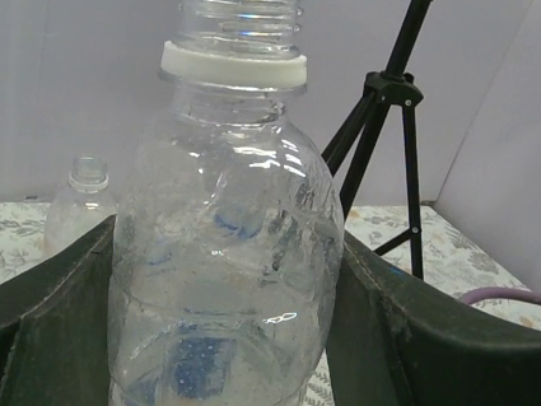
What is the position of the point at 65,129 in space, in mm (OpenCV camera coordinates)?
(-276, -99, 646)

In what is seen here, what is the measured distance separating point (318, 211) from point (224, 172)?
0.075ft

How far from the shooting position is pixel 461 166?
1.017 m

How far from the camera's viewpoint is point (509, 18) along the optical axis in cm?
88.7

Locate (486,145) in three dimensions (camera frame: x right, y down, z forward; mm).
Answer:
(406, -109, 968)

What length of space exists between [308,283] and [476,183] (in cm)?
96.6

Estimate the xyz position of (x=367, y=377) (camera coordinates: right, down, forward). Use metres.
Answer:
(0.018, 0.032, 0.096)

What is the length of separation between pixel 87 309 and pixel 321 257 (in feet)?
0.161

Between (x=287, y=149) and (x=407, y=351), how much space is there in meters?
0.045

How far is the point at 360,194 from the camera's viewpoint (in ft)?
3.163

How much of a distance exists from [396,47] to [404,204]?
56.7cm

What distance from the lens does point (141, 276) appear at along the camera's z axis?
10.1 centimetres

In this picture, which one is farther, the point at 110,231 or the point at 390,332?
the point at 110,231

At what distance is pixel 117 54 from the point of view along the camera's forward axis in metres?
0.623

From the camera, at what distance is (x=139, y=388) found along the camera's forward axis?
107 millimetres

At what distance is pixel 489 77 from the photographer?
37.15 inches

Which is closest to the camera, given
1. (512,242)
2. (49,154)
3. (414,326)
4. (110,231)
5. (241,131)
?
(414,326)

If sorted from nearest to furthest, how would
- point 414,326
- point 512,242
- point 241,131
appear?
point 414,326, point 241,131, point 512,242

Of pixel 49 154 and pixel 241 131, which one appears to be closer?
pixel 241 131

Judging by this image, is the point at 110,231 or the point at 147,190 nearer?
the point at 147,190

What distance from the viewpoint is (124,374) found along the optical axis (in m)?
0.109

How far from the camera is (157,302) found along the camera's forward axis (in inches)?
3.93

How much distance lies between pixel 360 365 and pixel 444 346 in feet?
0.125
